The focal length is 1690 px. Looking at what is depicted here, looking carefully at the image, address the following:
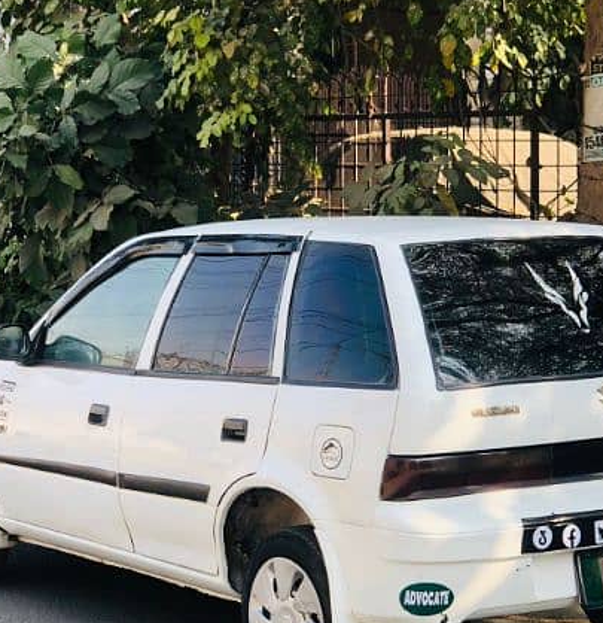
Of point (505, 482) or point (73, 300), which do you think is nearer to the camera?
point (505, 482)

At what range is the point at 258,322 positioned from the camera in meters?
6.10

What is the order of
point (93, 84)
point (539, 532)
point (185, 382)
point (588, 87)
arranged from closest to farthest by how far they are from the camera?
point (539, 532) < point (185, 382) < point (588, 87) < point (93, 84)

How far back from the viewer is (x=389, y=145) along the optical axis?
12108mm

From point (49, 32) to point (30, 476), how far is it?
6298 millimetres

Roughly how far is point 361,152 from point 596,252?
6471mm

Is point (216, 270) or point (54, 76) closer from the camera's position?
point (216, 270)

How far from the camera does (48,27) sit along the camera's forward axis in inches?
501

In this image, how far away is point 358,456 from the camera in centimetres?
536

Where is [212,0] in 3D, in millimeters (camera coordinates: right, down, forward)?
(-582, -2023, 10971)

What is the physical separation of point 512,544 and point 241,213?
7837mm

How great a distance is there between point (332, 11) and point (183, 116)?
1403 millimetres

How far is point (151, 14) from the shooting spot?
39.9 feet

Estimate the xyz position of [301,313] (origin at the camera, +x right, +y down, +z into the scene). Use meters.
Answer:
(0.00, 0.01, 5.91)

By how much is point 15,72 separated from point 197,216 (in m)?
1.59

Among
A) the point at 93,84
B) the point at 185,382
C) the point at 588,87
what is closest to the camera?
the point at 185,382

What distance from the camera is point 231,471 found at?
587 centimetres

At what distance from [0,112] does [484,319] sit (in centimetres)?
650

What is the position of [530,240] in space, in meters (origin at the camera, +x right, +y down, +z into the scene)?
(0.82, -0.25, 6.03)

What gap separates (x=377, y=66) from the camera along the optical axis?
11.9 meters

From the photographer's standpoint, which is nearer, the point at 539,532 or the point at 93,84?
the point at 539,532

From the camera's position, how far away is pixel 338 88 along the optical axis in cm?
1239

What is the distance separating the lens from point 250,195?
13.1 metres
